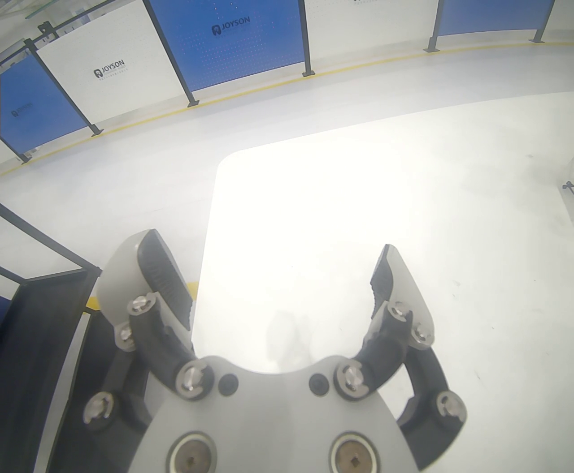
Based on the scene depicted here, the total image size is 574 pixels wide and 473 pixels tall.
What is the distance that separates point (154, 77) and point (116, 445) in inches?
134.34

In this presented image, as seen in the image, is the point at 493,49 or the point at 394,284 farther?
the point at 493,49

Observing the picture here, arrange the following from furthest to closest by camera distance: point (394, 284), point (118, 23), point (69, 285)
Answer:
1. point (118, 23)
2. point (69, 285)
3. point (394, 284)

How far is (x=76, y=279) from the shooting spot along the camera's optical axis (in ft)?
2.289

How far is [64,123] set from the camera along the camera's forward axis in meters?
2.730

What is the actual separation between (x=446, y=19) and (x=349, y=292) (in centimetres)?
350.5

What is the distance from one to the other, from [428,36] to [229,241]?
135.97 inches

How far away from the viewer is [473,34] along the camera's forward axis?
2150 mm

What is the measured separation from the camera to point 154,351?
0.068m

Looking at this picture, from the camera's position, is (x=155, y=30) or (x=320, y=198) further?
(x=155, y=30)

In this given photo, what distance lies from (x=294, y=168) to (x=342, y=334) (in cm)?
28.7

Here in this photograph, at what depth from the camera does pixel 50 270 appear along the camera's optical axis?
1405 millimetres

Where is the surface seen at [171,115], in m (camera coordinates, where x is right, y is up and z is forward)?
(-1.358, 1.518, 2.627)

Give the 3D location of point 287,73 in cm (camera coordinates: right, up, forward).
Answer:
(10.2, 193.6, 248.3)

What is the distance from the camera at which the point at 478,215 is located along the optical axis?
0.866 feet

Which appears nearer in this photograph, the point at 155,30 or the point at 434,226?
the point at 434,226

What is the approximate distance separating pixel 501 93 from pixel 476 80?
29.1cm

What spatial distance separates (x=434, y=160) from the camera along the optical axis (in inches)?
13.24

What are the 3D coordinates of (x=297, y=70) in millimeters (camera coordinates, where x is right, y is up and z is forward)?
(213, 1959, 2469)

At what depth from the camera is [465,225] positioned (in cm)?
26.0

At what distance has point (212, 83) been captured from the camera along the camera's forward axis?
2538 mm

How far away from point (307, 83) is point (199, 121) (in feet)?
4.152

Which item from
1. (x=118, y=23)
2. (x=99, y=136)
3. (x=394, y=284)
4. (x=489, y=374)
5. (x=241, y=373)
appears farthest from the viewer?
(x=99, y=136)
